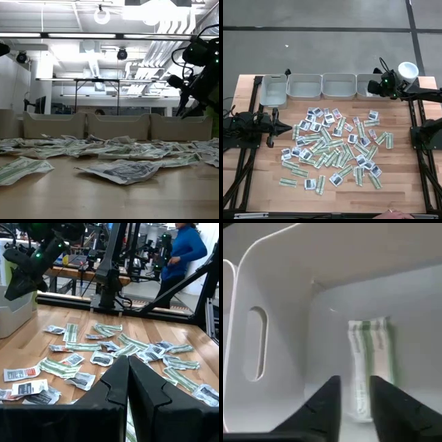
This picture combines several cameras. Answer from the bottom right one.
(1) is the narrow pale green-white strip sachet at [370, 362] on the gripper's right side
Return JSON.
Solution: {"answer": true}
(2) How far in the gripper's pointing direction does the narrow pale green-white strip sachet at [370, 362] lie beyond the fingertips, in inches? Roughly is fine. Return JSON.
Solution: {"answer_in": 3}
